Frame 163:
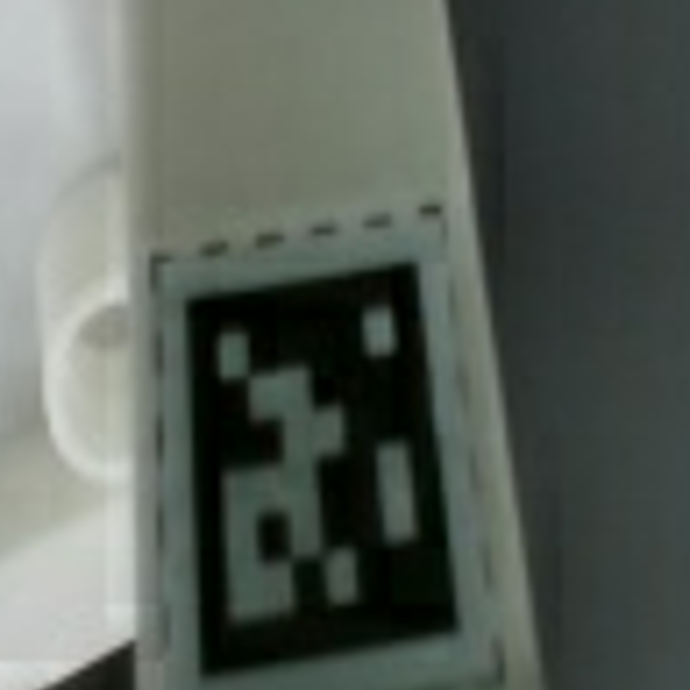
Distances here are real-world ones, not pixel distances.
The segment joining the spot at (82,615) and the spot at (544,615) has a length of six inches.
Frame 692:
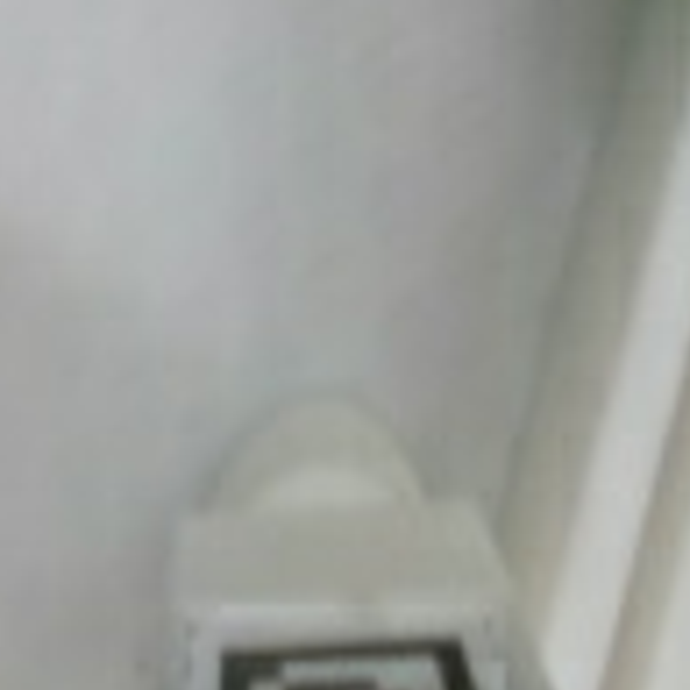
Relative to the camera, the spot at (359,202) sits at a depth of six inches.
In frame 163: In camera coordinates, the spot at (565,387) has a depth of thirteen inches.
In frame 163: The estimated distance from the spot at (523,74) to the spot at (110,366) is four inches.
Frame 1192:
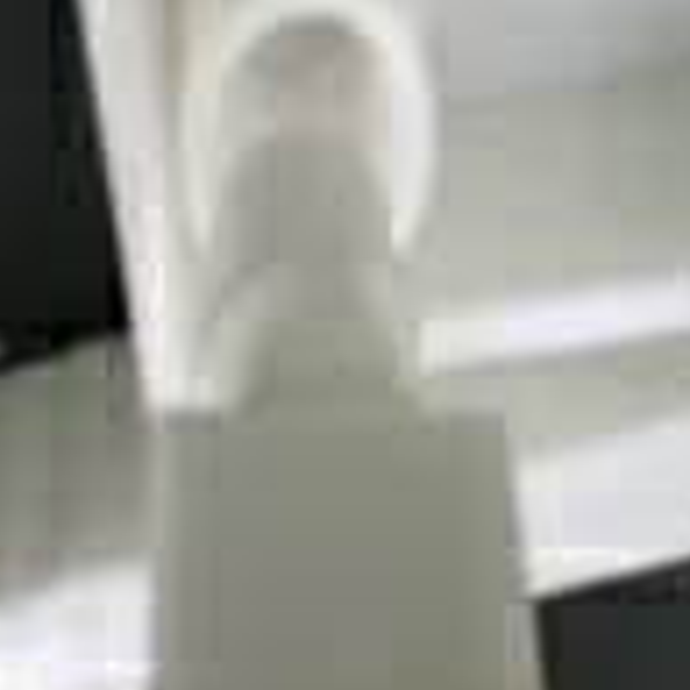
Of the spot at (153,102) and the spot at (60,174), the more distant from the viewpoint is the spot at (60,174).
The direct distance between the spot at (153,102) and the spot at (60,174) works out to two inches.
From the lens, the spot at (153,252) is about six inches away.
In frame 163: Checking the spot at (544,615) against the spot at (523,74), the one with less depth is the spot at (523,74).
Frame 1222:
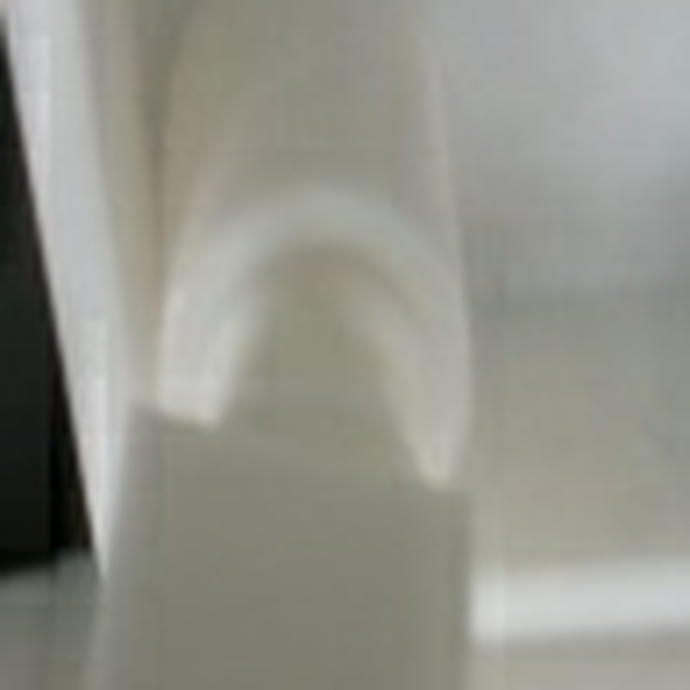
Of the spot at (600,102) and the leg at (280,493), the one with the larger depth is the spot at (600,102).
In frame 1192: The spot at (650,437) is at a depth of seven inches.
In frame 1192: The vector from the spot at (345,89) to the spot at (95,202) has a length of two inches.
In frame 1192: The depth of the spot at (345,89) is six inches.
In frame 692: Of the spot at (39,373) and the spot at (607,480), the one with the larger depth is the spot at (39,373).
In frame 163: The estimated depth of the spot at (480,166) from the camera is twelve inches.
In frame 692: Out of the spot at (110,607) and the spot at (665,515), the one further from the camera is the spot at (110,607).
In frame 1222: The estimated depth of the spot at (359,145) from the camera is four inches.
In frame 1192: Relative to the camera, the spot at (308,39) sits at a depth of six inches.
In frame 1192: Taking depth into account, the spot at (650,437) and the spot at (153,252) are three inches apart.
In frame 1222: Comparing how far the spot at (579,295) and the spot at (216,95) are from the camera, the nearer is the spot at (216,95).
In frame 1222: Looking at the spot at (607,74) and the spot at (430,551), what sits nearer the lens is the spot at (430,551).
